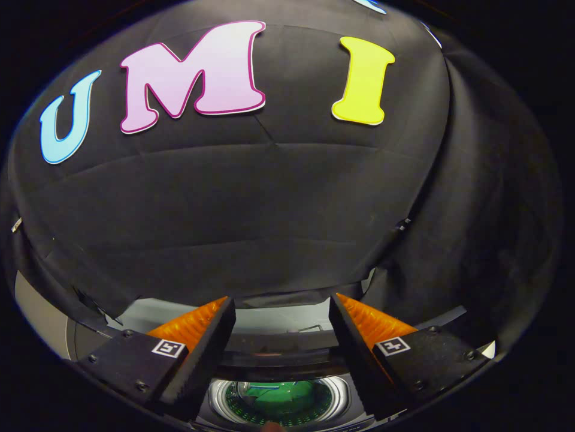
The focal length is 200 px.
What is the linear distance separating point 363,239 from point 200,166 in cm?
63.8

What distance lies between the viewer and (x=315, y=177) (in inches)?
20.54

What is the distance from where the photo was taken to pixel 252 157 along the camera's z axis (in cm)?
45.1

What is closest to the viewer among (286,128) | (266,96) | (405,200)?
(266,96)

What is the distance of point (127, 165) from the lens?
369mm

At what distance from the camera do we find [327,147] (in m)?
0.468

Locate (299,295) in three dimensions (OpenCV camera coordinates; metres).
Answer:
(0.064, 0.459, 0.918)

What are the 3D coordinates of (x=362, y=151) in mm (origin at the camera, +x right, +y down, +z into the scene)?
(206, -205, 489)

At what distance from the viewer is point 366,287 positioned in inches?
39.23

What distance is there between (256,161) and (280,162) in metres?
0.060

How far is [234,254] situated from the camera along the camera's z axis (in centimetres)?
65.4

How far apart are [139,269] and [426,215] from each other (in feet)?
3.886

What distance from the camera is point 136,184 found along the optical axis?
1.357 ft

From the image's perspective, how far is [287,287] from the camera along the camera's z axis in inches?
33.77

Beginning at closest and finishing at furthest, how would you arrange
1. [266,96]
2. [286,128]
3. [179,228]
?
[266,96], [286,128], [179,228]

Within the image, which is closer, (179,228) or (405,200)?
(179,228)

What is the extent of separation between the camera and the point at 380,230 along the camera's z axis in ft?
2.361

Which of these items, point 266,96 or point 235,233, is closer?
point 266,96

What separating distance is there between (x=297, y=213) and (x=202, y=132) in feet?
1.214

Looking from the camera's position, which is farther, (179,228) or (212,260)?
(212,260)

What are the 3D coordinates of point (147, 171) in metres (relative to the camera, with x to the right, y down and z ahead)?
(-0.361, -0.136, 0.401)

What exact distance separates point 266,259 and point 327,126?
1.771 feet

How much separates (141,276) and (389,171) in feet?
3.532
